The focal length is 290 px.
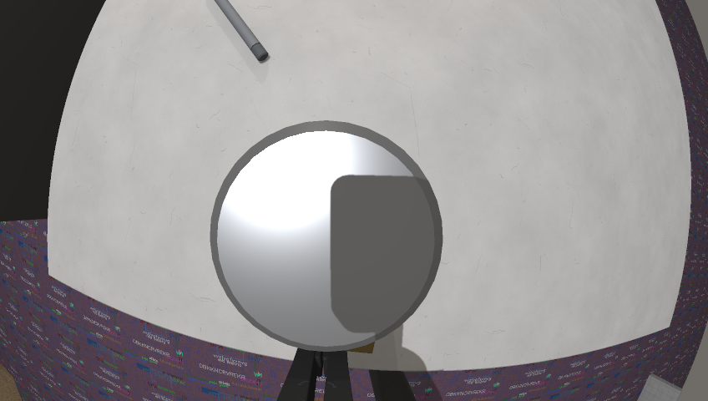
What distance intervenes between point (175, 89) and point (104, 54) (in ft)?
0.375

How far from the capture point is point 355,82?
0.195m

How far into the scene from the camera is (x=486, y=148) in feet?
0.665

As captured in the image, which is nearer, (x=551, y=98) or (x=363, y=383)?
(x=551, y=98)

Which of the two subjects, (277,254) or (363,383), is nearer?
(277,254)

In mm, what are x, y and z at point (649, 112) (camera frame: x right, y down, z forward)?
(396, -118, 225)

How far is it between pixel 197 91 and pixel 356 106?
0.123m

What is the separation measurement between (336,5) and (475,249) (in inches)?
8.68

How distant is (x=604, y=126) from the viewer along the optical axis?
21.5 centimetres

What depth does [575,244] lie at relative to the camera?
210mm

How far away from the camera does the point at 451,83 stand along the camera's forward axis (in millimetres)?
201

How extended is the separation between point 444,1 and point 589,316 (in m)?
0.340

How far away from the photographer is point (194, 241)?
0.611 feet

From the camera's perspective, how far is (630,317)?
0.220 metres

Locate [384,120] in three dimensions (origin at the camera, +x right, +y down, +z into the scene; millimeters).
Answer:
(21, -56, 197)

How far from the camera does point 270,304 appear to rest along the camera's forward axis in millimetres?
71

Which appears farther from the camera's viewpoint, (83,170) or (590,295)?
(590,295)
